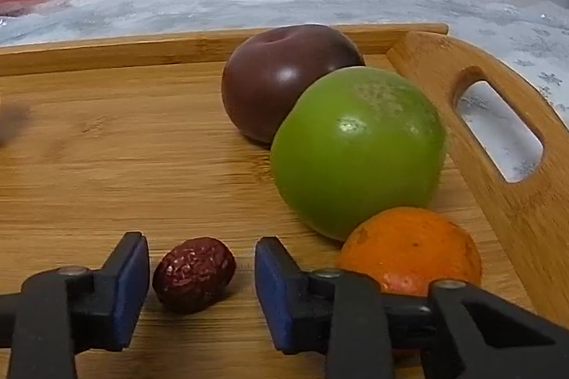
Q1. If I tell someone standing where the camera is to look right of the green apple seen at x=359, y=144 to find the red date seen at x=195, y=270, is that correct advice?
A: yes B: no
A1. B: no

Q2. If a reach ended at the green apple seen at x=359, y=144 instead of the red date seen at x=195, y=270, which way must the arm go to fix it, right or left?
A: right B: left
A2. B: left

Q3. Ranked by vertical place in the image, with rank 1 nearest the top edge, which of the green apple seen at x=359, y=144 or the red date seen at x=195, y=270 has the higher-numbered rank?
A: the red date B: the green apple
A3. A: the red date

